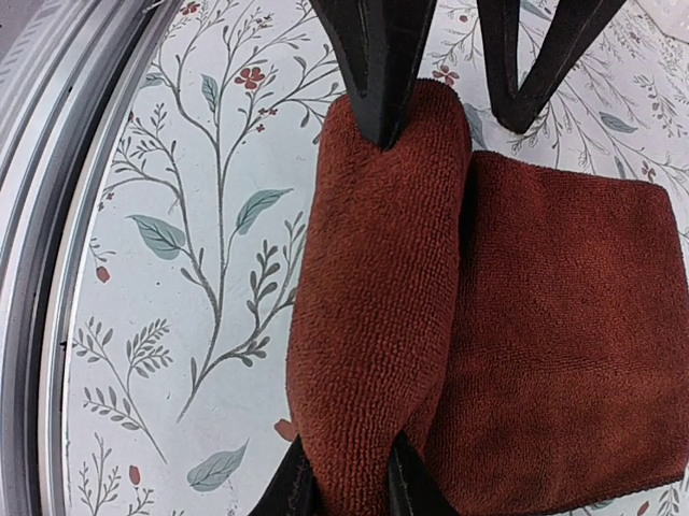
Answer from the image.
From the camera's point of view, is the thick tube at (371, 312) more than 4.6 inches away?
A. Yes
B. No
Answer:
B. No
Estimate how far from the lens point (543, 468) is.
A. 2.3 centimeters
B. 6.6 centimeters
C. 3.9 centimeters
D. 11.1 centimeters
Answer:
D. 11.1 centimeters
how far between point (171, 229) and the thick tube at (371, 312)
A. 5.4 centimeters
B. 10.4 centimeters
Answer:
B. 10.4 centimeters
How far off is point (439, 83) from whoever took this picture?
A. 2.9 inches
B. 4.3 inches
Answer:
B. 4.3 inches
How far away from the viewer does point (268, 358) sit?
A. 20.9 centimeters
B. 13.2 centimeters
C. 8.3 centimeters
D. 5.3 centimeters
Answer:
B. 13.2 centimeters
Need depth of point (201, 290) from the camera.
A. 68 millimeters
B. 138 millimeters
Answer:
B. 138 millimeters
